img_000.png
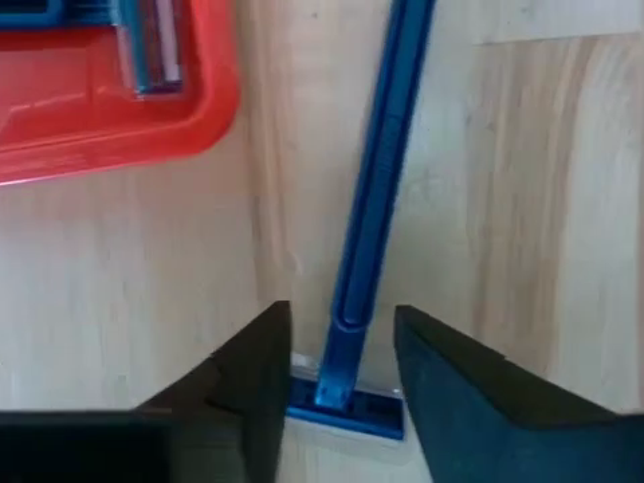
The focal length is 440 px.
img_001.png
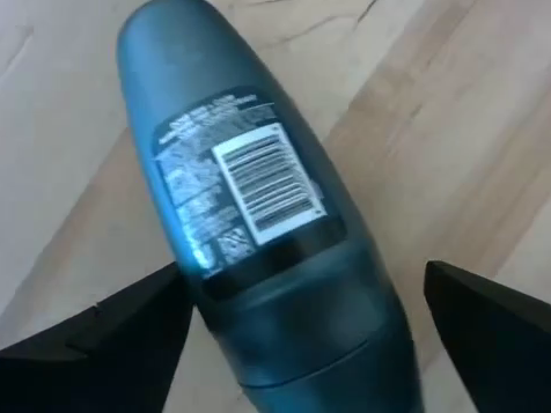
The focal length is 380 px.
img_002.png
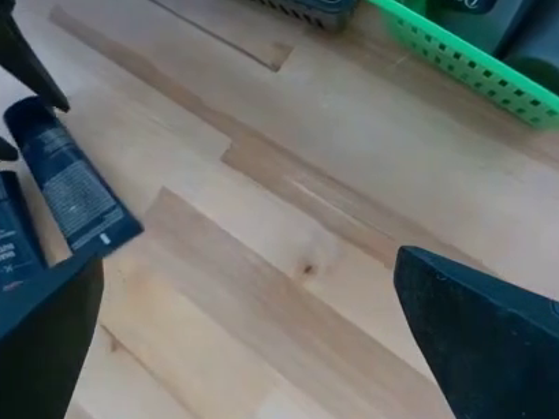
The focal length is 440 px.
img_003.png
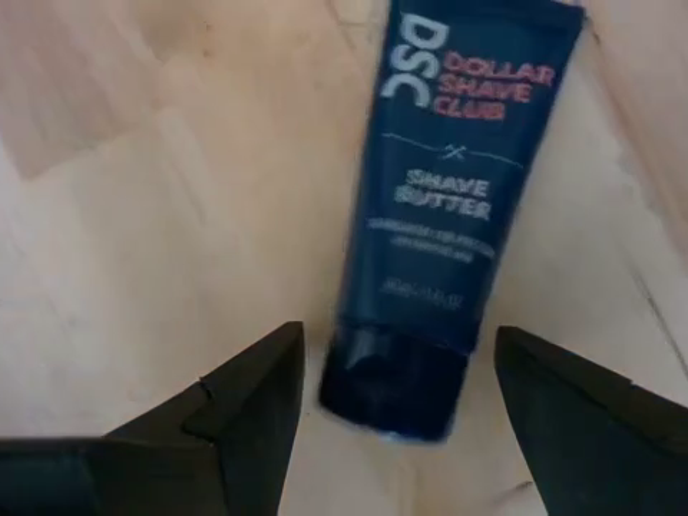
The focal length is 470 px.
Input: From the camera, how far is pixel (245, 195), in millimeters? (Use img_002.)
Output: 243
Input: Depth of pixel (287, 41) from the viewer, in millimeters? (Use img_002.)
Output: 246
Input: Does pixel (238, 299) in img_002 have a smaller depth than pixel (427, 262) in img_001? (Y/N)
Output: N.
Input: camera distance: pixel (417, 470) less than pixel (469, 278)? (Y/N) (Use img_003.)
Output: N.
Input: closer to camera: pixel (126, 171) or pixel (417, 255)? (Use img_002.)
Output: pixel (417, 255)
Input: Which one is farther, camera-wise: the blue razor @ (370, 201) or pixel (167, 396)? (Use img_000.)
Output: blue razor @ (370, 201)
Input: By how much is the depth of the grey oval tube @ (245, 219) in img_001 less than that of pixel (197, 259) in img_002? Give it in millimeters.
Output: 177
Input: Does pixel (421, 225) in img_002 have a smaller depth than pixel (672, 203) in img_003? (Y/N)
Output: N.
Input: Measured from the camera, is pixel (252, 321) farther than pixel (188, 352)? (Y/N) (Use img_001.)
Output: N.
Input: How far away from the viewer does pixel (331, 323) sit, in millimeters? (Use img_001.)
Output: 68
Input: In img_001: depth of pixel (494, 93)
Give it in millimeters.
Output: 108
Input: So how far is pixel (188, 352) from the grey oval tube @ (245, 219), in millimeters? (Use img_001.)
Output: 60
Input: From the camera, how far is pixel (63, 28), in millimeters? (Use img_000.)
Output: 108
